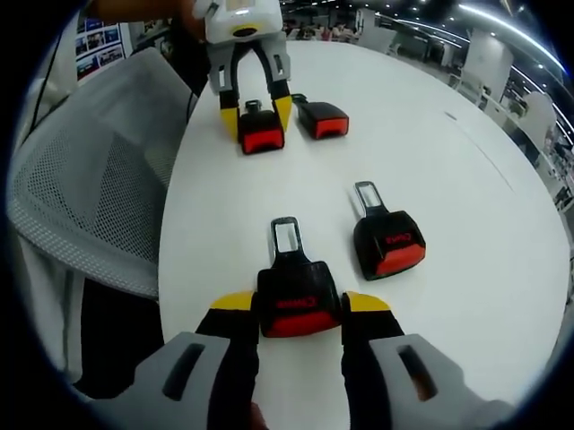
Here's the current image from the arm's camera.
Operator: How much farther into the scene does point <251, 236> lie than point <224, 294> in inches?
Robot: Looks like 1.1 inches.
Operator: What's the length of the vector from point <224, 294> to point <364, 64> in inches?
Robot: ~30.0 inches
Operator: Determine the distance from point <410, 81> to point <305, 71>. (Unit: inches)
Robot: Somewhere around 14.4 inches.
Operator: Compute the depth of point <305, 71> in camera coordinates. (Unit: inches)
Robot: Depth: 16.5 inches.
Operator: From the camera, how far is point <251, 97> in inches?
Robot: About 12.8 inches.
Operator: how far away is point <251, 236> from point <333, 219>
(Unit: inches)
Robot: approx 2.9 inches
